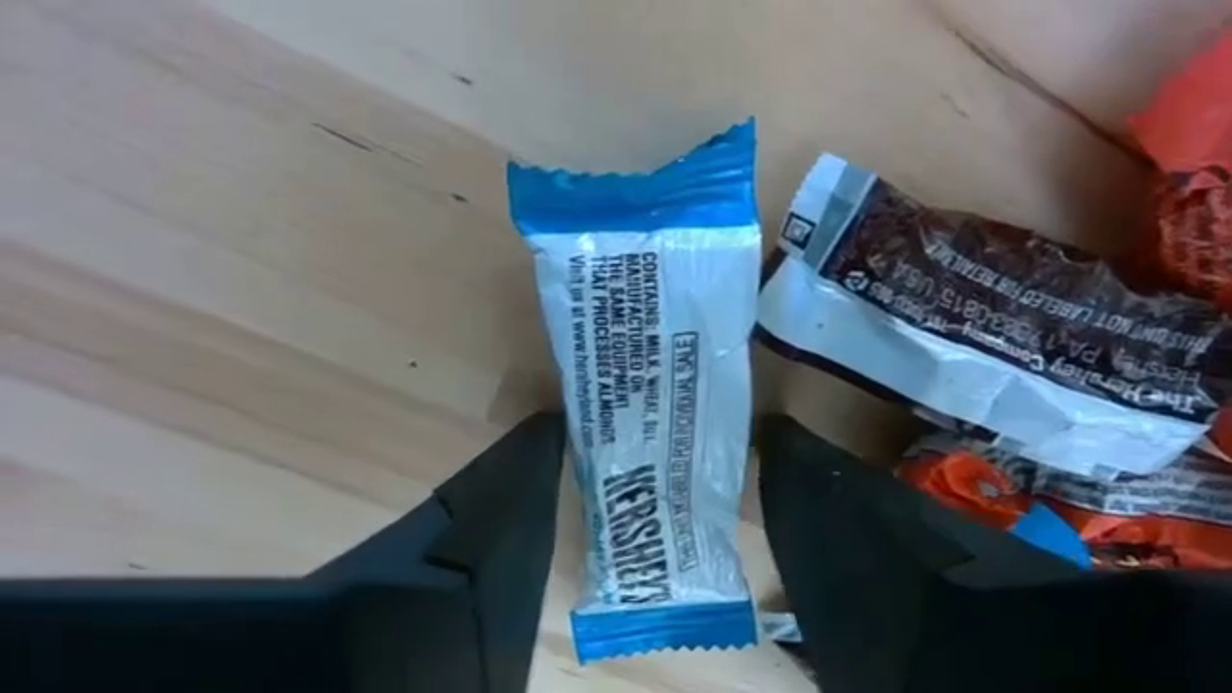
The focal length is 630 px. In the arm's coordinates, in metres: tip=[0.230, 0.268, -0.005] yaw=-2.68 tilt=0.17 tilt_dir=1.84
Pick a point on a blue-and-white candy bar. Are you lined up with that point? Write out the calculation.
Blue-and-white candy bar: at (643, 385)
Spot straight below the gripper: (674, 450)
Error right in the picture ~ -0.006 m
Error up in the picture ~ 0.021 m
Picture right, in the arm's axes = (cos(yaw), sin(yaw)) = (cos(-2.68), sin(-2.68)) = (-0.895, -0.445)
Picture up, in the arm's axes = (-sin(yaw), cos(yaw)) = (0.445, -0.895)
Move = error right * picture right + error up * picture up = -0.006 * (-0.895, -0.445) + 0.021 * (0.445, -0.895) = (0.015, -0.016) m
Target = tip + move = (0.230, 0.268) + (0.015, -0.016) = (0.245, 0.252) m
Distance to move = sqrt(0.015**2 + (-0.016)**2) = 0.022 m
Lined up (within 0.02 m)? 0.022 >= 0.02, so no
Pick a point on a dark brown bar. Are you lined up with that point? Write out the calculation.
Dark brown bar: at (1003, 308)
Spot straight below the gripper: (674, 450)
Error right in the picture ~ 0.043 m
Error up in the picture ~ 0.031 m
Picture right, in the arm's axes = (cos(yaw), sin(yaw)) = (cos(-2.68), sin(-2.68)) = (-0.895, -0.445)
Picture up, in the arm's axes = (-sin(yaw), cos(yaw)) = (0.445, -0.895)
Move = error right * picture right + error up * picture up = 0.043 * (-0.895, -0.445) + 0.031 * (0.445, -0.895) = (-0.025, -0.047) m
Target = tip + move = (0.230, 0.268) + (-0.025, -0.047) = (0.205, 0.221) m
Distance to move = sqrt((-0.025)**2 + (-0.047)**2) = 0.053 m
Lined up (within 0.02 m)? 0.053 >= 0.02, so no
